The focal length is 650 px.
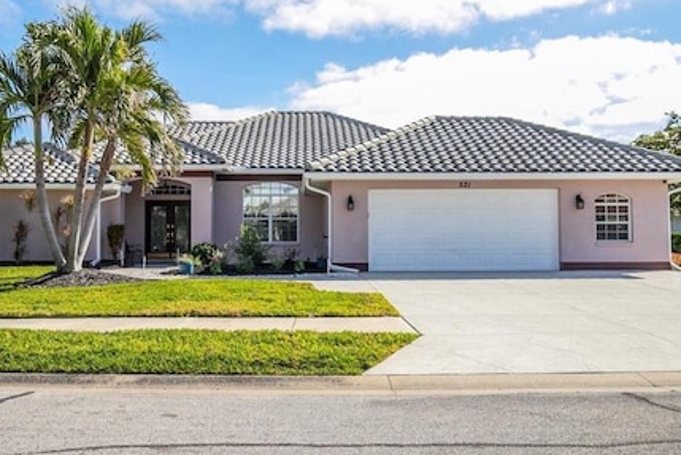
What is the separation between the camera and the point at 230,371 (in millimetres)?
7136

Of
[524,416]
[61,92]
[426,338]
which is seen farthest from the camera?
[61,92]

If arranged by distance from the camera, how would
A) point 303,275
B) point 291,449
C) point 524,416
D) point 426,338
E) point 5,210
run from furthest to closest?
1. point 5,210
2. point 303,275
3. point 426,338
4. point 524,416
5. point 291,449

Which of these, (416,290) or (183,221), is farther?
(183,221)

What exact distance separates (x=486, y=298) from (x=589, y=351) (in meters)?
4.35

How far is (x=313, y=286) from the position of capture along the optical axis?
14547 millimetres

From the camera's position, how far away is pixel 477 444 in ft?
16.7

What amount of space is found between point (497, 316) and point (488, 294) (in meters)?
2.70

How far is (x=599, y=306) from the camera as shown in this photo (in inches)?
472

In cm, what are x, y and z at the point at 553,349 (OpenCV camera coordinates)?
(269, 155, 846)

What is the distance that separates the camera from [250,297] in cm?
1225

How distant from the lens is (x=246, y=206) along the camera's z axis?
21240 millimetres

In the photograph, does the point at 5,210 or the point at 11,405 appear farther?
the point at 5,210

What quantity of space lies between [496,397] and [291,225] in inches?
595

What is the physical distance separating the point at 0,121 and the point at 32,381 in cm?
883

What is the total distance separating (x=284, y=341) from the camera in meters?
8.36

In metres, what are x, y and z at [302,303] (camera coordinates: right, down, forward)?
(-0.68, 1.35, 11.49)

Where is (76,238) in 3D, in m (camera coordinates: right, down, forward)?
(-6.01, 0.26, 14.42)

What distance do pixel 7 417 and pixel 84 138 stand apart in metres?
9.60

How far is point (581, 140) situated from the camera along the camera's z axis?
21.1m

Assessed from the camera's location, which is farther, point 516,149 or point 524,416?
point 516,149

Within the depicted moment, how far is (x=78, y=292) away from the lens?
506 inches

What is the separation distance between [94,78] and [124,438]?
10.4m
